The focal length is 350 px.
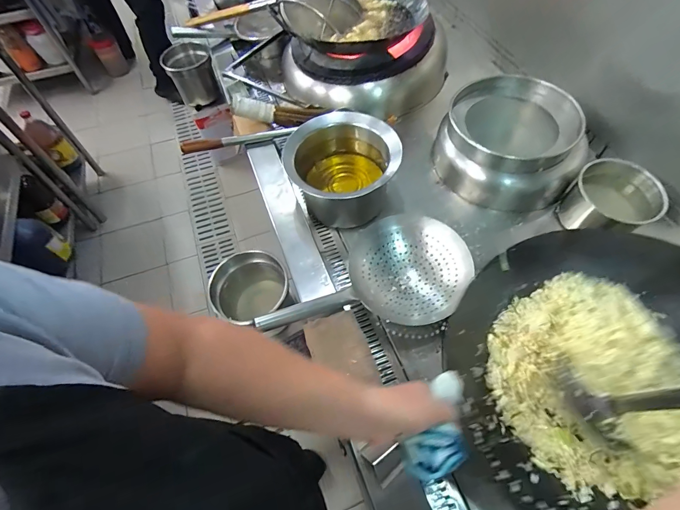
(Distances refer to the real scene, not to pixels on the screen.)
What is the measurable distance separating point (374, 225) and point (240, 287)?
1.891 feet

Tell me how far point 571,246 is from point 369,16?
90.4cm

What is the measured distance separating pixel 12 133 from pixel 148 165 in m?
0.623

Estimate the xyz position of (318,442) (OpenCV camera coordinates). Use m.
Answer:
(-0.076, 0.676, 1.248)

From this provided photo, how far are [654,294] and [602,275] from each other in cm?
7.3

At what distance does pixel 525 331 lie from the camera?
54.3cm

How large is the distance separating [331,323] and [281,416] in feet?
0.978

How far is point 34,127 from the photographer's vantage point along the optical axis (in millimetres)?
1483

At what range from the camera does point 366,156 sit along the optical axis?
0.881 m

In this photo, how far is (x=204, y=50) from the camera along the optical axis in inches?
60.40

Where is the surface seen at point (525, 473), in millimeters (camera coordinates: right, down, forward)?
(243, 286, 453)

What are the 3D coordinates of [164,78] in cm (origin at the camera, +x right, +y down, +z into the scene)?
(-109.0, -109.6, 214.4)

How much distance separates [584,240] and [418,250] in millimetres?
316

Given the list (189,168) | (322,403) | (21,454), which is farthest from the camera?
(189,168)

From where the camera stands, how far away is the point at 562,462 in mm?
469

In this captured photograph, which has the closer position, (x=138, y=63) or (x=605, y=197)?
(x=605, y=197)

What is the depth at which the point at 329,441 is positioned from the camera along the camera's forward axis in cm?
125.1

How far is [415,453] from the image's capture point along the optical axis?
0.400 meters

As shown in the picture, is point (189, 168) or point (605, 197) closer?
point (605, 197)

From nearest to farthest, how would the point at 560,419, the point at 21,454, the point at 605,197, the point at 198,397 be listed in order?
1. the point at 21,454
2. the point at 198,397
3. the point at 560,419
4. the point at 605,197

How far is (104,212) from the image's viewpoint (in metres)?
1.708

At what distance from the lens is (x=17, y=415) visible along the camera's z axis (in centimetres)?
16.4

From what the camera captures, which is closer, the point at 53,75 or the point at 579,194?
the point at 579,194
